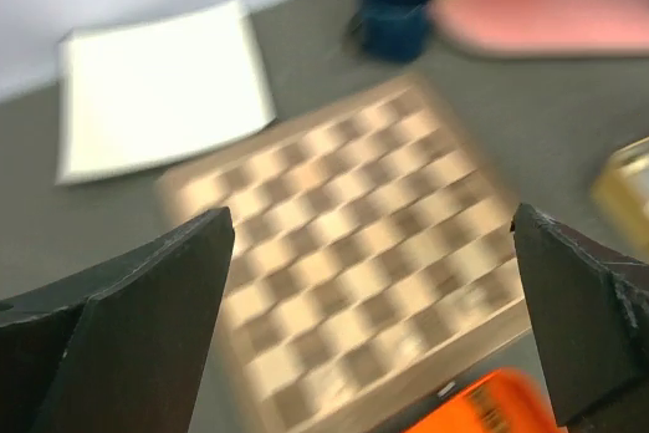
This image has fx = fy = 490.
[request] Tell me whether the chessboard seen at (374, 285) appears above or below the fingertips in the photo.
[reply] In the photo, the chessboard seen at (374, 285) is below the fingertips.
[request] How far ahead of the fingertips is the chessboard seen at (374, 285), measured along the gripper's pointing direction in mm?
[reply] 100 millimetres in the pointing direction.
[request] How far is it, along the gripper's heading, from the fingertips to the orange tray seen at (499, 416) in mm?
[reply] Estimated 7 millimetres.
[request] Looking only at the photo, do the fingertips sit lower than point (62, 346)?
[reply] No.
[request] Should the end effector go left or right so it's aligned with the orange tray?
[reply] That's right.
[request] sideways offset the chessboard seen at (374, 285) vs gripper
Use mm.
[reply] Best guess: 4 millimetres to the right.
